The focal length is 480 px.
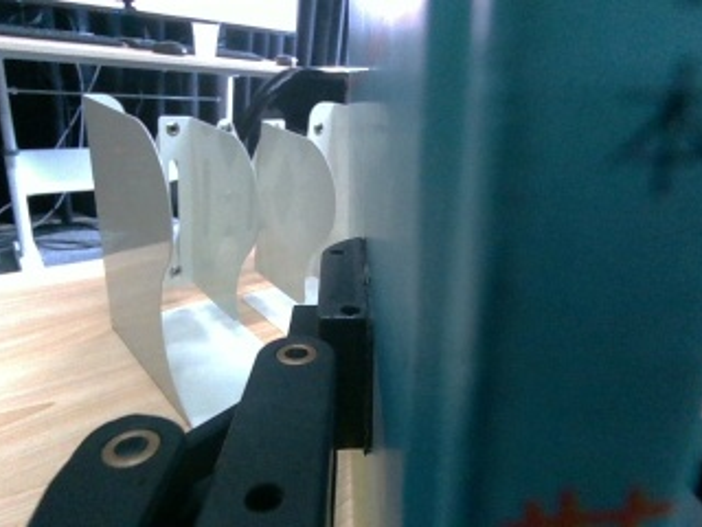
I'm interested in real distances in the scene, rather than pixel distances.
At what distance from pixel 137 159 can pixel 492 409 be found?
0.785 ft

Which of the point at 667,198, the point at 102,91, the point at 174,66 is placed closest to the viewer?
the point at 667,198

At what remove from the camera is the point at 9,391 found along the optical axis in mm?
285

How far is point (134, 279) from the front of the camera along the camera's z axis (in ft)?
0.95

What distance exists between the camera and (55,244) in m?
1.78

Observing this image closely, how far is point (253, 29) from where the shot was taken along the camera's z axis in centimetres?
178.0

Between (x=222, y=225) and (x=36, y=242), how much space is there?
1821 millimetres

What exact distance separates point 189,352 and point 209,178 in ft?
0.42

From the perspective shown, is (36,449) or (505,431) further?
(36,449)

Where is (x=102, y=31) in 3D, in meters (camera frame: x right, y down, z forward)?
(-0.823, -0.765, 1.549)

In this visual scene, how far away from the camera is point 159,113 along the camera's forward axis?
72.87 inches

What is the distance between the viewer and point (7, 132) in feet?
4.74

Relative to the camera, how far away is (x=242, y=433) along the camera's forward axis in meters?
0.06

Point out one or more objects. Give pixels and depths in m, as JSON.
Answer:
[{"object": "dividers", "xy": [209, 231], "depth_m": 0.359}]

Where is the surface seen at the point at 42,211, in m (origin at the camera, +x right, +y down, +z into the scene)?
(-1.191, -0.199, 1.808)

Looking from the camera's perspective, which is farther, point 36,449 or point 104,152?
point 104,152

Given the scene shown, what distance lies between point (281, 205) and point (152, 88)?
1689 millimetres

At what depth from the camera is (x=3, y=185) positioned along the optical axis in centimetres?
163.4
